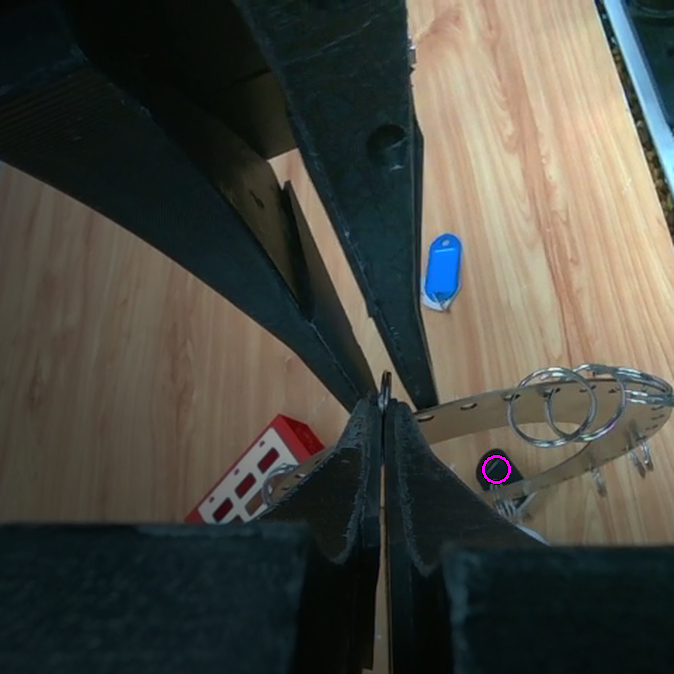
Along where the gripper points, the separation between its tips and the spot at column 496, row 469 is 8 cm.
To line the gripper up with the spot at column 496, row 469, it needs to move 6 cm to the right.
